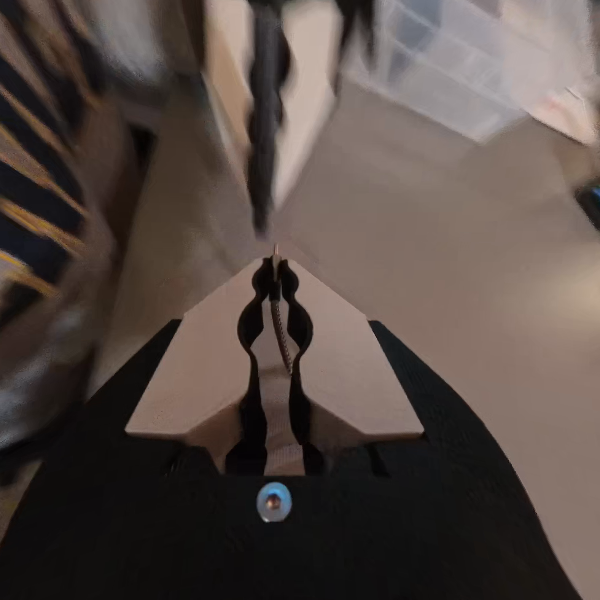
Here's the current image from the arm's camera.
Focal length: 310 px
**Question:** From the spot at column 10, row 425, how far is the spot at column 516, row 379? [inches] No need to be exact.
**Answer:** 17 inches

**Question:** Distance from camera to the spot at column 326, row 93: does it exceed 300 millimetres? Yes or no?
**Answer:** No

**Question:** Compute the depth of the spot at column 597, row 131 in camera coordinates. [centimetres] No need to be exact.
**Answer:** 47 centimetres

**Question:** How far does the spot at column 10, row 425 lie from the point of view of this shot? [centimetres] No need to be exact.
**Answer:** 23 centimetres

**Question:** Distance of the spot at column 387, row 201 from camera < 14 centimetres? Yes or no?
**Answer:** No

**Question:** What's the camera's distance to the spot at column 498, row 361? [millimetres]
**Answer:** 312 millimetres

